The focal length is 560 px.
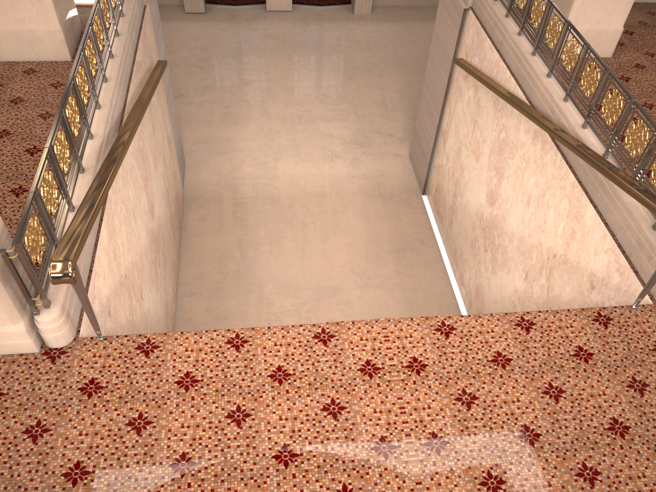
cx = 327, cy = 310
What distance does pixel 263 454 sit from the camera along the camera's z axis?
319 cm

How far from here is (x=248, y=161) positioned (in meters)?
9.76

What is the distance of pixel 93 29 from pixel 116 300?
2350 millimetres

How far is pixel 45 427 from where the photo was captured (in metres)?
3.22

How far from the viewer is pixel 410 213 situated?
9.12 metres

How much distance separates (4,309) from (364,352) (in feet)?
7.06

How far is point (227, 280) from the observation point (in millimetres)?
7996

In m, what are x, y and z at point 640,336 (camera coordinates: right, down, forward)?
(2.14, 0.18, 3.87)

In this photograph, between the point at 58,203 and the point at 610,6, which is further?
the point at 610,6

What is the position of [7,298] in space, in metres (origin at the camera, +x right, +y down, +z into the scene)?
(-1.83, -0.07, 3.22)

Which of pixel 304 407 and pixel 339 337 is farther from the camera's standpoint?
pixel 339 337

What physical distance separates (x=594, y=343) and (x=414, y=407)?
1.38 metres

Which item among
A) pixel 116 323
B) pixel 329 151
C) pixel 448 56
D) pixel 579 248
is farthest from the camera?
pixel 329 151

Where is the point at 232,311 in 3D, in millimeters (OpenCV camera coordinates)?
(-1288, 12, 7642)

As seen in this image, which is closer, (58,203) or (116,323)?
(58,203)

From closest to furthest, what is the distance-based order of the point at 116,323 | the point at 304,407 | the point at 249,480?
the point at 249,480 → the point at 304,407 → the point at 116,323

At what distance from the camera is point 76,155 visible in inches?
163

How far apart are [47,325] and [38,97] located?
10.0ft

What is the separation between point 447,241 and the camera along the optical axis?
27.8ft

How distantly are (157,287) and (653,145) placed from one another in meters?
4.96

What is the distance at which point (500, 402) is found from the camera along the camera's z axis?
137 inches

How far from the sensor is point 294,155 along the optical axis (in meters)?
9.94

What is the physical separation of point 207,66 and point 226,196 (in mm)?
4219
